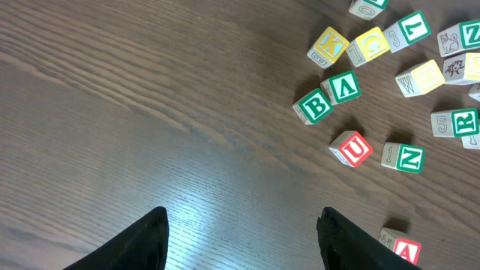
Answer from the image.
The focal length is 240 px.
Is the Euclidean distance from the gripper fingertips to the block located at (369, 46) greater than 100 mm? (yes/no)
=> Yes
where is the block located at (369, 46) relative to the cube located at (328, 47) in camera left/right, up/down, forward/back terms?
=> 45 mm to the right; 2 mm up; 0 mm back
